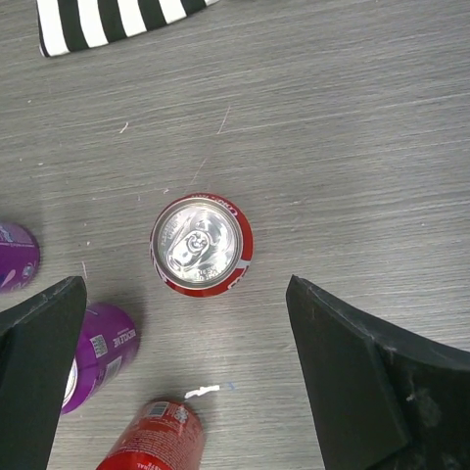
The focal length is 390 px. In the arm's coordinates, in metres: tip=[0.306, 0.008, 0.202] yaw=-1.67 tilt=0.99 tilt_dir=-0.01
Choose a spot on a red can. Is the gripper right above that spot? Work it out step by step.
Red can: at (201, 237)
Spot straight below the gripper: (205, 284)
Offset right in the picture ≈ -0.002 m
Offset up in the picture ≈ 0.028 m
Picture right, in the arm's axes = (cos(yaw), sin(yaw)) = (cos(-1.67), sin(-1.67)) = (-0.099, -0.995)
Picture up, in the arm's axes = (-sin(yaw), cos(yaw)) = (0.995, -0.099)
Move = offset right × picture right + offset up × picture up = -0.002 × (-0.099, -0.995) + 0.028 × (0.995, -0.099) = (0.028, -0.001) m
Target = tip + move = (0.306, 0.008) + (0.028, -0.001) = (0.334, 0.007) m
Distance to move = √(0.028² + (-0.001)²) = 0.028 m
Lined up (within 0.02 m)? 0.028 ≥ 0.02, so no
